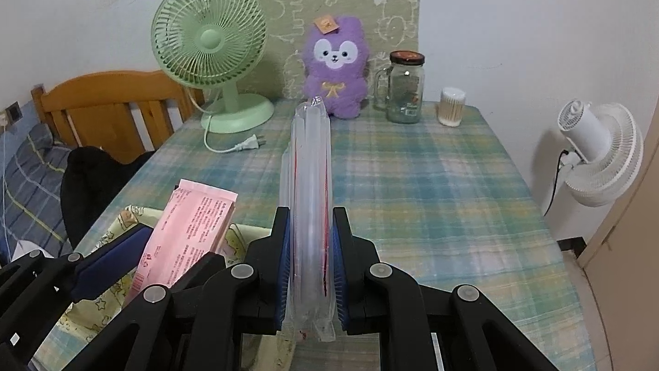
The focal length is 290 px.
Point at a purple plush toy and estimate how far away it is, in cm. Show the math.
Pixel: (334, 57)
Opposite edges: (305, 65), (364, 67)
Size in pixels = √((364 - 305)² + (67 - 65)²) = 59 px
Physical size ≈ 12.5 cm
Distance = focal length · physical size / size in pixels = 290 · 12.5 / 59 = 61.4 cm
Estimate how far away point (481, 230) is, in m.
0.322
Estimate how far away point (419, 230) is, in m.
0.339
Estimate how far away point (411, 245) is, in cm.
32.2
